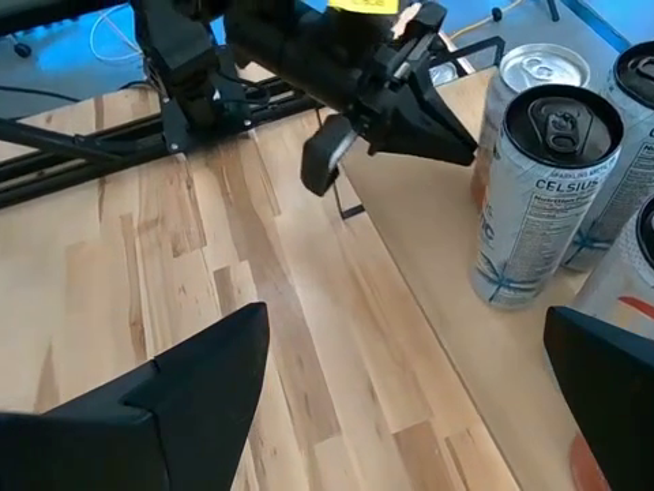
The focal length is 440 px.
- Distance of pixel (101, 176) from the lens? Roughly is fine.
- 674 mm.
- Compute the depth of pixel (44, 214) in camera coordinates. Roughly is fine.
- 652 mm.
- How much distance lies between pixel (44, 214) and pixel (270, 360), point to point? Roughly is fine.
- 406 mm.
